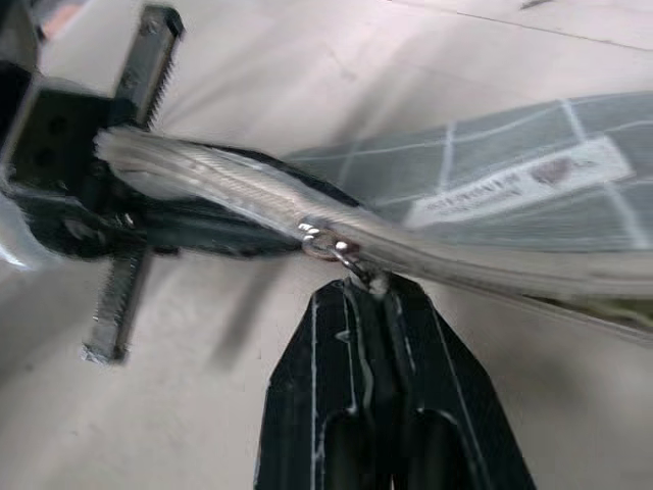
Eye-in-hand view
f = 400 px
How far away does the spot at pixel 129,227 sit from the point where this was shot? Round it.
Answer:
around 13 centimetres
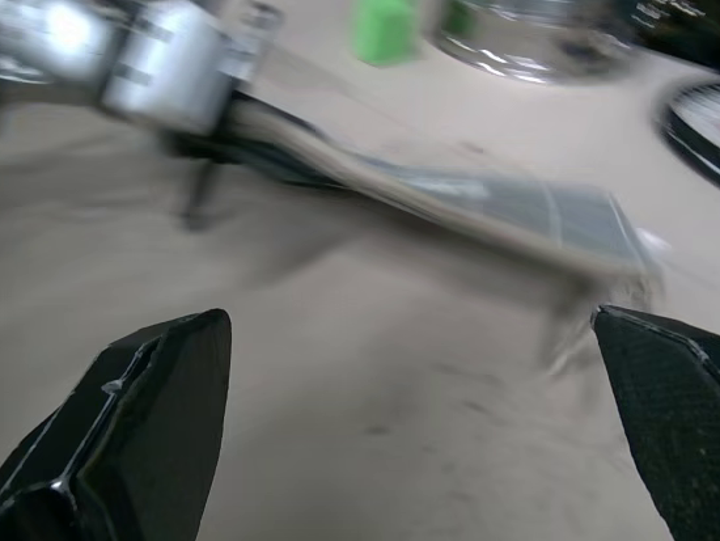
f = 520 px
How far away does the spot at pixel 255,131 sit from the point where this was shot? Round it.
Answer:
around 24 centimetres
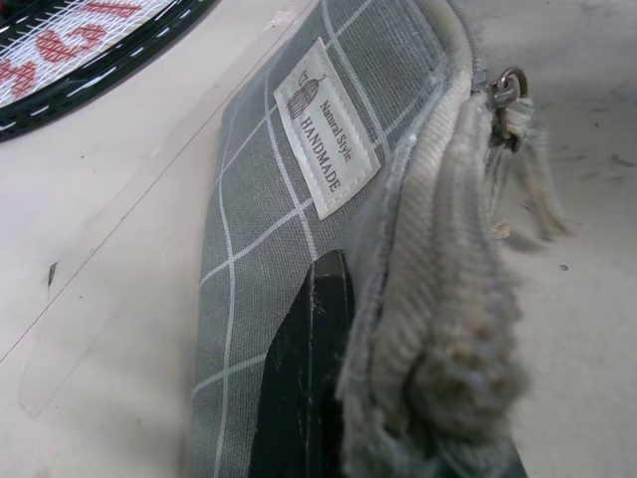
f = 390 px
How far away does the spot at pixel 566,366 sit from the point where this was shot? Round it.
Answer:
around 10 centimetres
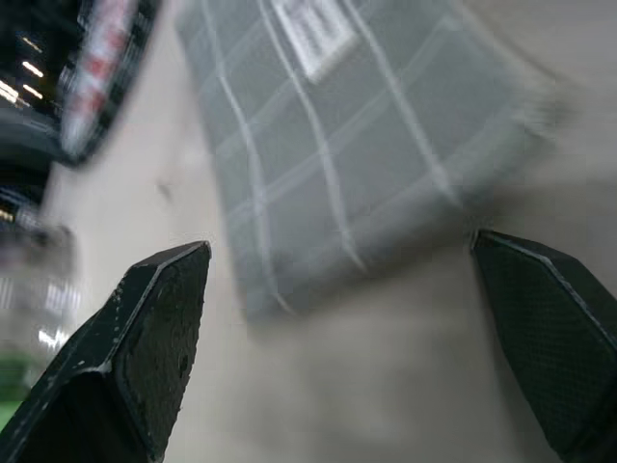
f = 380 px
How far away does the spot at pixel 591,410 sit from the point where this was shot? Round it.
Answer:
around 6 centimetres
